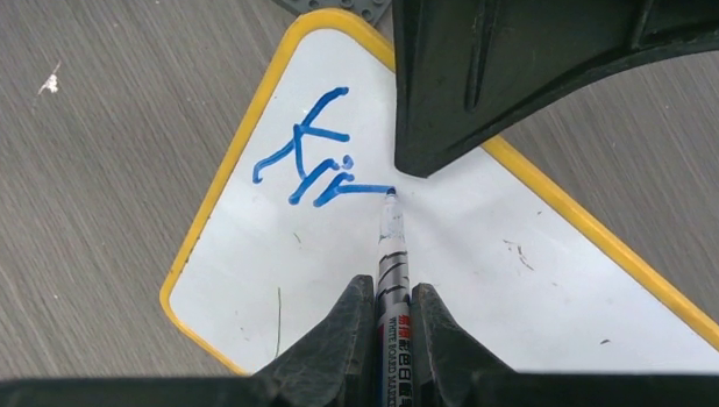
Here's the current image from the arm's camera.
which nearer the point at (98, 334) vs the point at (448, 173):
the point at (448, 173)
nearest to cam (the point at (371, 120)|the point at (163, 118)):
the point at (371, 120)
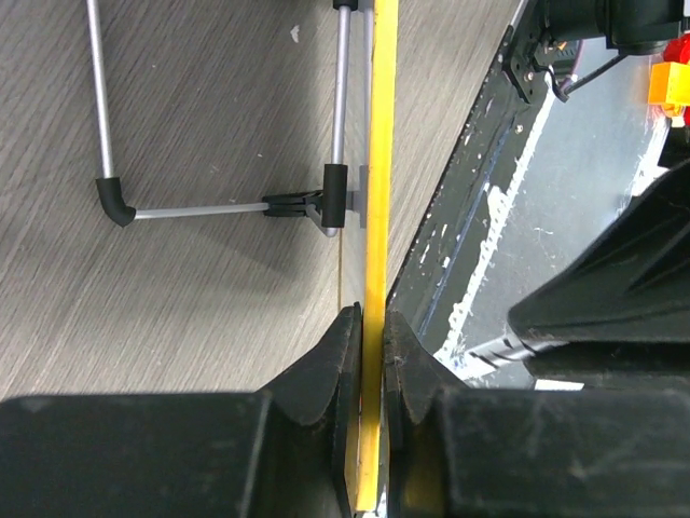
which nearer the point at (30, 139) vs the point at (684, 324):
the point at (684, 324)
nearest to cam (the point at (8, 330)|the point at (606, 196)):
the point at (8, 330)
